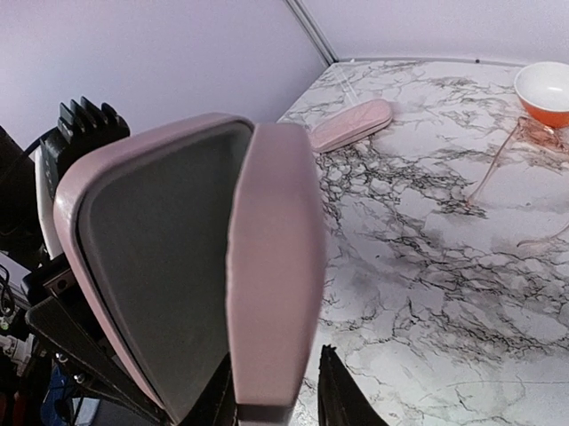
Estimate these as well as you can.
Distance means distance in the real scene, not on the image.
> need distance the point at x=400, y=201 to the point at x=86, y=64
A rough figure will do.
651 mm
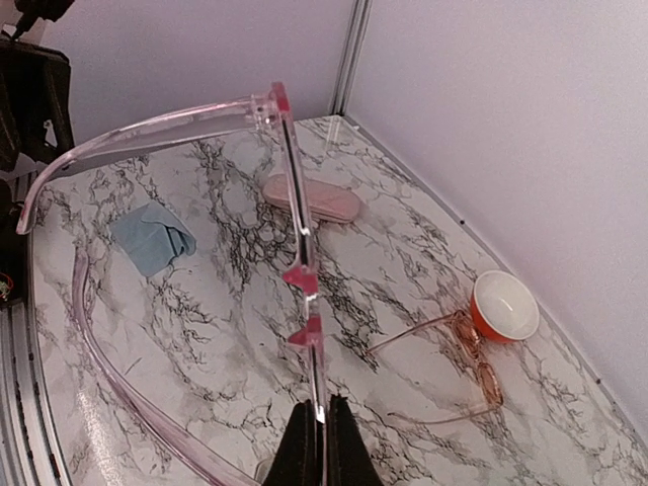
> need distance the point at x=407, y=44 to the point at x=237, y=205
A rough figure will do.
479 mm
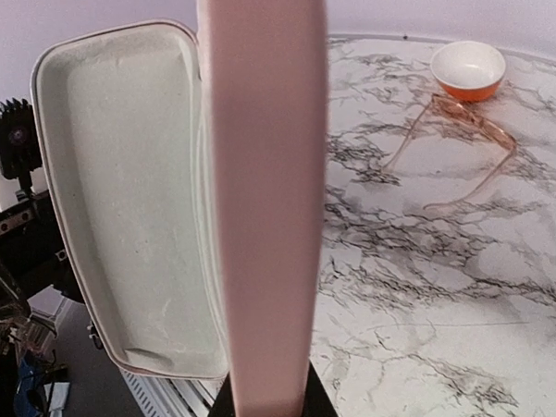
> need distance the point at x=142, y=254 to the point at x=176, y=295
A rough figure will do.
25 mm
